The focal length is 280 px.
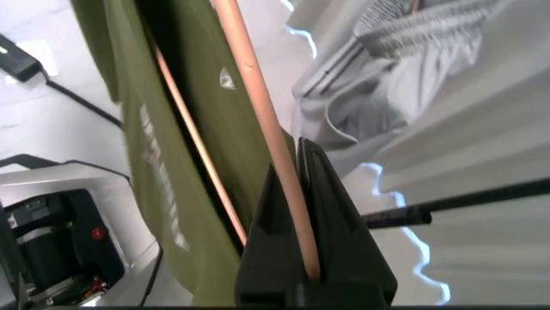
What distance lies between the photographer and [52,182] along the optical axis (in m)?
0.751

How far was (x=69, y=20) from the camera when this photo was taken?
3.772 ft

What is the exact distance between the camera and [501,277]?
98.3 centimetres

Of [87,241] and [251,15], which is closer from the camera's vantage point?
[87,241]

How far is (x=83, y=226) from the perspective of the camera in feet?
2.497

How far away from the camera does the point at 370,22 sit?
0.384 meters

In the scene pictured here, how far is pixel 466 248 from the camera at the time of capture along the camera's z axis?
1143 mm

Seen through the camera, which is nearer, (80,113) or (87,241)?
(87,241)

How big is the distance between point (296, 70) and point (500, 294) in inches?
50.87

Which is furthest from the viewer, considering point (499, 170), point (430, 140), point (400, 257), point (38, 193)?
point (400, 257)

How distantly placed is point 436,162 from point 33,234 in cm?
134.1

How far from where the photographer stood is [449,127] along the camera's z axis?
1.007 m

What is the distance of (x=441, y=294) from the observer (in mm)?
1314

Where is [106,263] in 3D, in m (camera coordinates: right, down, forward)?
(-0.447, 0.297, 0.745)

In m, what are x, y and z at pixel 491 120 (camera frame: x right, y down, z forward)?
(0.706, -0.106, 0.877)

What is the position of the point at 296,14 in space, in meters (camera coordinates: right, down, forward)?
(0.128, -0.734, 1.461)

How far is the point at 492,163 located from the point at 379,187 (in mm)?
513

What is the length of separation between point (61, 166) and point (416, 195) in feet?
4.387

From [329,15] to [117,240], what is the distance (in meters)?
1.307

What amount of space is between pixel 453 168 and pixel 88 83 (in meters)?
1.449

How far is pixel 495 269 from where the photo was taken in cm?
100.8

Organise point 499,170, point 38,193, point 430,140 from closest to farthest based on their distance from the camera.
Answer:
point 38,193 → point 499,170 → point 430,140
